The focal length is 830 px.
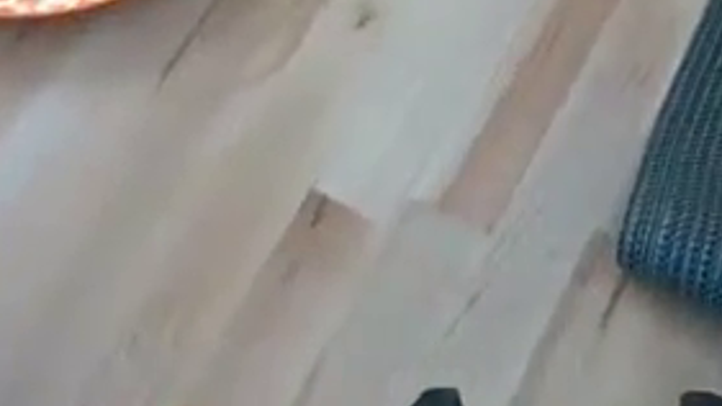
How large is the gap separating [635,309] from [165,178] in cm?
23.6

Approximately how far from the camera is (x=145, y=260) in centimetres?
39.7

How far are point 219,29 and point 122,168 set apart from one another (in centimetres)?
8.6

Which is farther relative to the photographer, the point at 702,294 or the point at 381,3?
the point at 381,3

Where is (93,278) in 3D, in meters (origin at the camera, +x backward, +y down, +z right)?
(-0.393, 0.035, -0.118)

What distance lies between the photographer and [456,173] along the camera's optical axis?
1.376 feet

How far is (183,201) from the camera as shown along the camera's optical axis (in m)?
0.408

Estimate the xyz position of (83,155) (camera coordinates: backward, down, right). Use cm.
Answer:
(-41.3, -2.1, -12.6)

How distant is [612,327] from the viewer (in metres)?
0.395

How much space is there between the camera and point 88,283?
0.392 meters

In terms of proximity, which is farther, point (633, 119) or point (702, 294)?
point (633, 119)

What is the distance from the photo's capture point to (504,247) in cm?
40.7

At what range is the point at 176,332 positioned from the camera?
38.6cm

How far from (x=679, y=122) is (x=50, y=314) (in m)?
0.325

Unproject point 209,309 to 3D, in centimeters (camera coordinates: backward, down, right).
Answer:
(-39.1, 4.9, -6.7)

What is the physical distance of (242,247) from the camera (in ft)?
1.317

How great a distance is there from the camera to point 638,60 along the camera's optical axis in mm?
449

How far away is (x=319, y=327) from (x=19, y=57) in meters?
0.191

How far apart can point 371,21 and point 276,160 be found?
92 mm

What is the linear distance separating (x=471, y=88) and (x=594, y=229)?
3.83 inches
